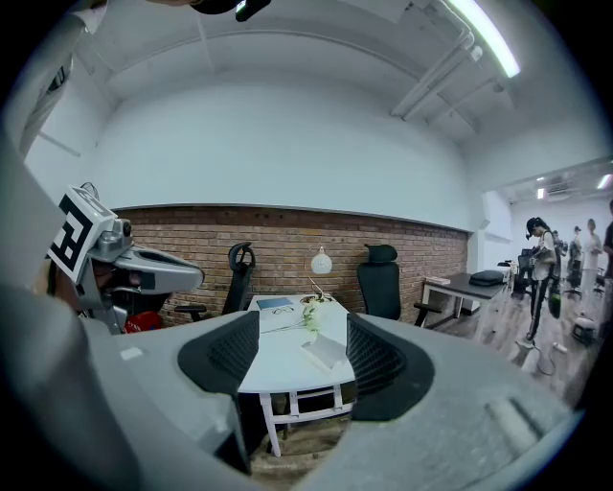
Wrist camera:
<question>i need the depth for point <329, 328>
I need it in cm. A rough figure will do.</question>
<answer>63 centimeters</answer>
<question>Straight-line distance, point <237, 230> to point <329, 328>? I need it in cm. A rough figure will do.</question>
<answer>95 centimeters</answer>
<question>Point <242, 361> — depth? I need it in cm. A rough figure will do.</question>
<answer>8 centimeters</answer>
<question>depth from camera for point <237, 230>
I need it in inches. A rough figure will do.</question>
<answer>43 inches</answer>
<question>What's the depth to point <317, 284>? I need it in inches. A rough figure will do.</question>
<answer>47 inches</answer>
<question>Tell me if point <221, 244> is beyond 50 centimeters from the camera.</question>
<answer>yes</answer>
